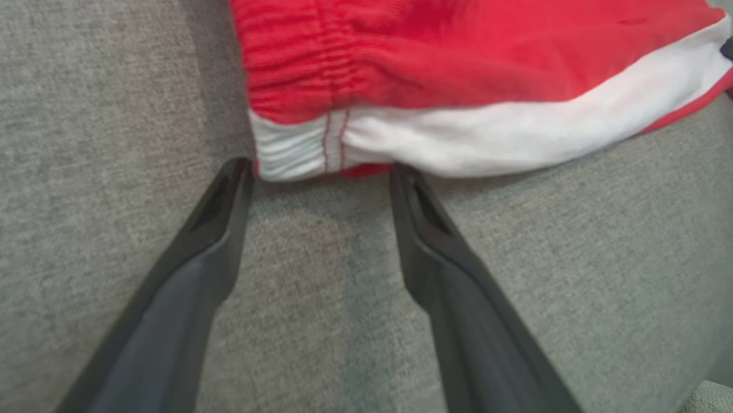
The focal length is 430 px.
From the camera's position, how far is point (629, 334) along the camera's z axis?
0.504 ft

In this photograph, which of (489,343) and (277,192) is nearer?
(489,343)

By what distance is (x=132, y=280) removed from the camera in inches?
3.16

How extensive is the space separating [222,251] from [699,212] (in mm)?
201

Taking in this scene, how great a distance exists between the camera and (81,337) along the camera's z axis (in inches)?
2.92

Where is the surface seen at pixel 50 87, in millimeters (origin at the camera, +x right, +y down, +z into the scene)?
(-67, -25, 80)

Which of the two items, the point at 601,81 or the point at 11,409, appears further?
the point at 601,81

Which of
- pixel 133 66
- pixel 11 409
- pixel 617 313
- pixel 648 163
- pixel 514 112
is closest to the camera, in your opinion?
pixel 11 409

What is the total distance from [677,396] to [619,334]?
0.124ft

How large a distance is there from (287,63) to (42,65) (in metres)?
0.057

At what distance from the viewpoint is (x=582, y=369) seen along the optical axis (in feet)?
0.454

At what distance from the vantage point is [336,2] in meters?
0.075

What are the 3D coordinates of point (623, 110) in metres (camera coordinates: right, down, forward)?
(0.088, -0.034, 0.156)

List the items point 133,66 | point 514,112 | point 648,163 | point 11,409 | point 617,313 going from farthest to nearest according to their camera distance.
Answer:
point 648,163
point 617,313
point 514,112
point 133,66
point 11,409

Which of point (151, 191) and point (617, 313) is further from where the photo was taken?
point (617, 313)

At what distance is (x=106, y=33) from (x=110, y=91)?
0.62 inches

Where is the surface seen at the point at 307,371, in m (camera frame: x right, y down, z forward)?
(-0.013, 0.035, 0.095)

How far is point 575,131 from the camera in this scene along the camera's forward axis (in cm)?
13.4

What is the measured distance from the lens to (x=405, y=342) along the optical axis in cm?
10.8

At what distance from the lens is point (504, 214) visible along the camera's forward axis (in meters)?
0.134

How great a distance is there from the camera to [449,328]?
7.3 centimetres
